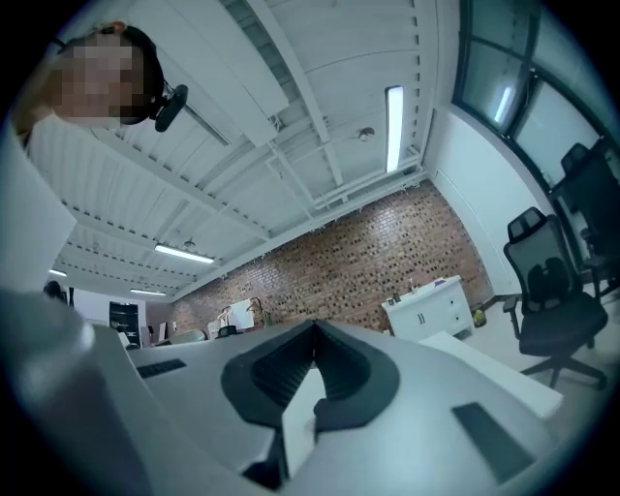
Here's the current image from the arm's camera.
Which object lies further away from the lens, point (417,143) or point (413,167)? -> point (413,167)
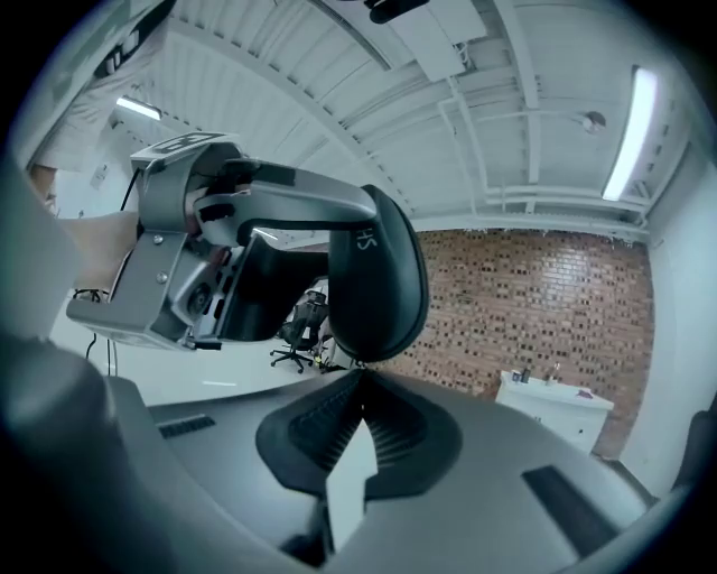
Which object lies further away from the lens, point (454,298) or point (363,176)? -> point (363,176)
